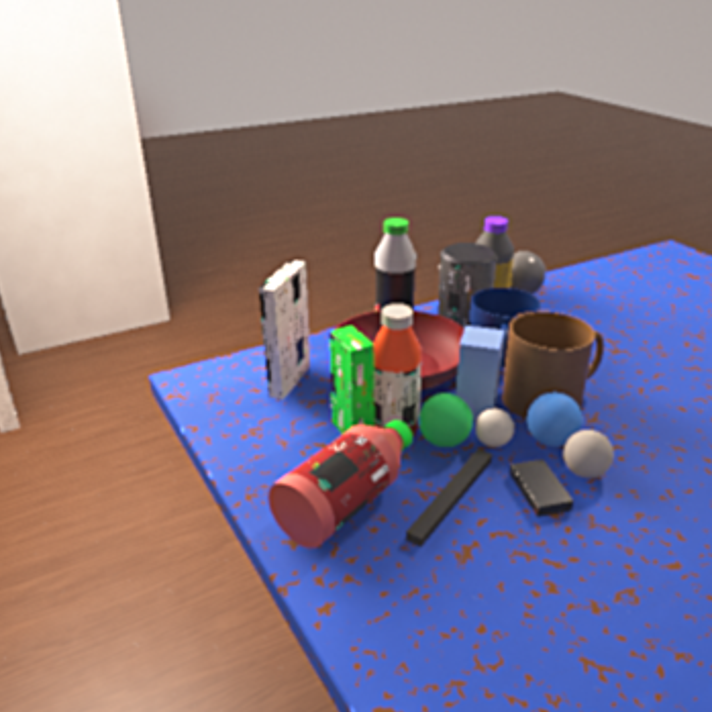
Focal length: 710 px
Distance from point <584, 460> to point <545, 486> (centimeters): 4.7
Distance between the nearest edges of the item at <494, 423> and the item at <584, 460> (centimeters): 5.7
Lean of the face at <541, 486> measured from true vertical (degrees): 89
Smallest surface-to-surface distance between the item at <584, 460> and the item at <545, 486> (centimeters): 1.8
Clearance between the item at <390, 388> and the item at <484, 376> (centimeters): 4.4
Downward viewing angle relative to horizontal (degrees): 30
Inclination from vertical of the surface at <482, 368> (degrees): 0
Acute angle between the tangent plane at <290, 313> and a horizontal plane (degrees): 90
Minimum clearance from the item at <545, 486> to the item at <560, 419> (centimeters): 2.6
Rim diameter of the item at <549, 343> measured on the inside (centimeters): 9.0
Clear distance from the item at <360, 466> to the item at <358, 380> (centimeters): 3.1
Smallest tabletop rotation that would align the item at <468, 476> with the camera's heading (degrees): 35
